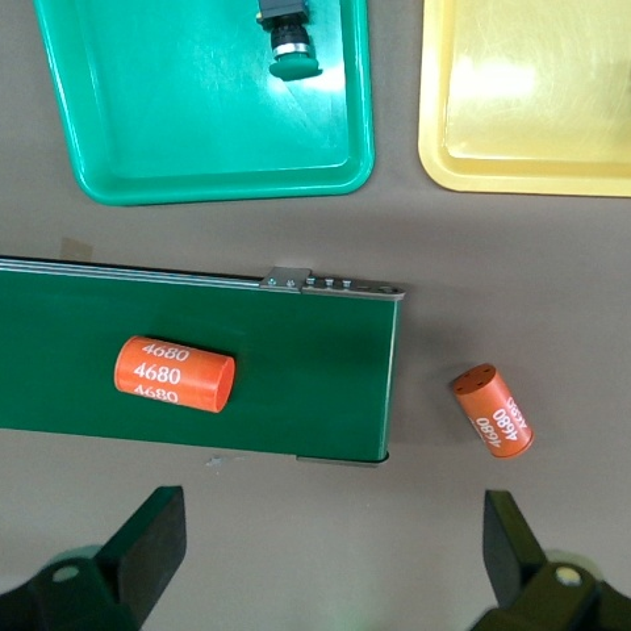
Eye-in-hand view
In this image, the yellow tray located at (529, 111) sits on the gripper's right.
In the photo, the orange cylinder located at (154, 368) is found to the left of the gripper.
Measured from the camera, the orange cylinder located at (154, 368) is forty centimetres away.
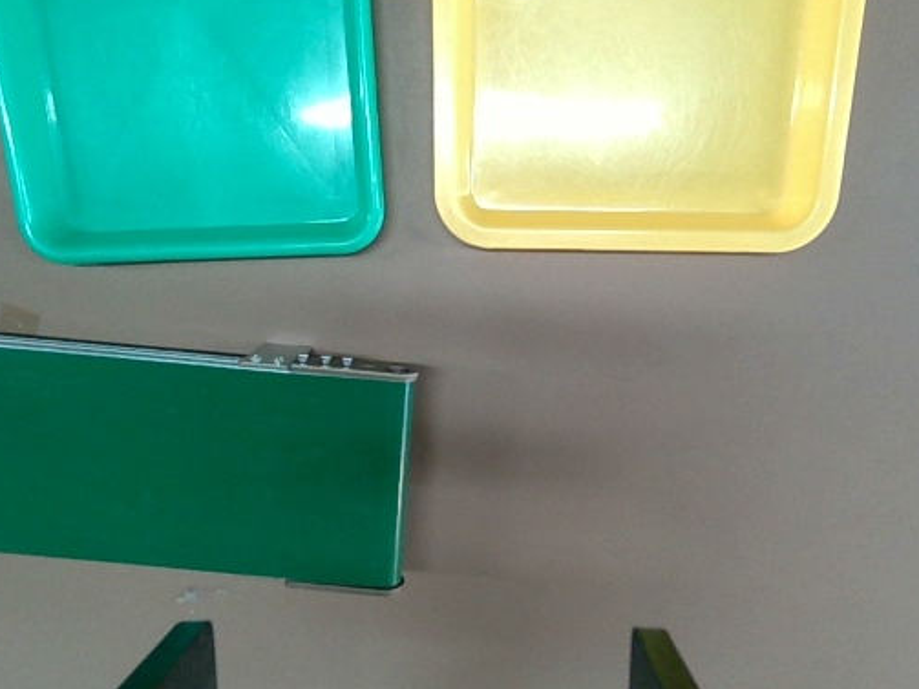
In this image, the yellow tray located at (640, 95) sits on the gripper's right.
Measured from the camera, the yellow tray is forty-seven centimetres away.
